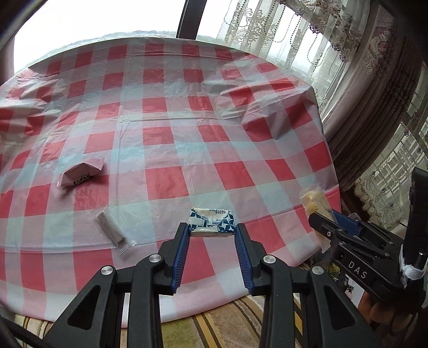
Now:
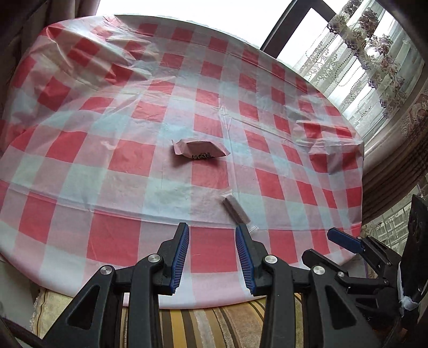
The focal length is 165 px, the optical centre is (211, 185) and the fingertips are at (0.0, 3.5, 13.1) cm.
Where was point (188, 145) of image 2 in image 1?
[66, 174]
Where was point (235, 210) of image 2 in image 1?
[107, 228]
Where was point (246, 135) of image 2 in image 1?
[144, 133]
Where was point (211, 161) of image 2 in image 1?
[95, 179]
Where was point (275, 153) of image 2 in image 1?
[183, 141]
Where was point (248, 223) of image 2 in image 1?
[122, 239]
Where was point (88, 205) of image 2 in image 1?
[17, 247]
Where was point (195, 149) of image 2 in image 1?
[73, 175]
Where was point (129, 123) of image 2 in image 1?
[37, 170]
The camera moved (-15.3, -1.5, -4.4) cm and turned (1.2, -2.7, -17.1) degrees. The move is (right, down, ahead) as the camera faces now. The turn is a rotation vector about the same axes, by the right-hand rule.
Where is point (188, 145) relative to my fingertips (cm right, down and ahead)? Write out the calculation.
Same point in image 1: (66, 174)
Lens distortion: too large to triangulate
Estimated depth ≈ 22.2 cm
Right of the camera = (x - centre x) · depth / focal length = (188 - 211) · 22.2 / 165 = -3.1 cm
Down from the camera = (y - centre y) · depth / focal length = (145 - 185) · 22.2 / 165 = -5.4 cm
From the fingertips = (right, down, depth) - fingertips = (-3.1, -5.4, 22.2) - (0.0, 3.5, 13.1) = (-3.1, -8.9, 9.1) cm
Between the fingers? no
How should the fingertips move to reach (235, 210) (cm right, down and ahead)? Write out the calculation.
Same point in image 1: (107, 228)
Lens distortion: too large to triangulate
Estimated depth ≈ 20.8 cm
Right of the camera = (x - centre x) · depth / focal length = (235 - 211) · 20.8 / 165 = 3.0 cm
Down from the camera = (y - centre y) · depth / focal length = (210 - 185) · 20.8 / 165 = 3.2 cm
From the fingertips = (right, down, depth) - fingertips = (3.0, 3.2, 20.8) - (0.0, 3.5, 13.1) = (3.0, -0.3, 7.7) cm
Between the fingers? no
